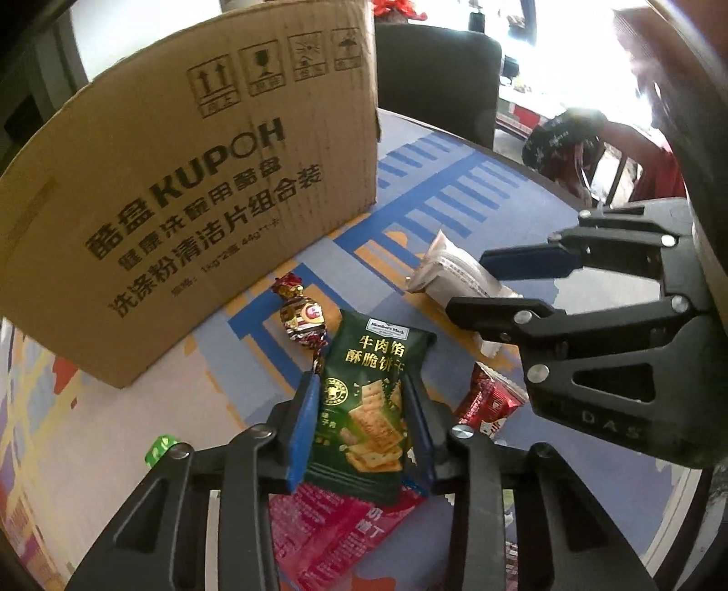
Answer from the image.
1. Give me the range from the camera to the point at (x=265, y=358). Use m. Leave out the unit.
0.15
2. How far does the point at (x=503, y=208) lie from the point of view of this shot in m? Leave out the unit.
0.20
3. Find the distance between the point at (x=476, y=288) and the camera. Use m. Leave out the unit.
0.13
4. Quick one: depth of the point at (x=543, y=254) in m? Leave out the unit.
0.11
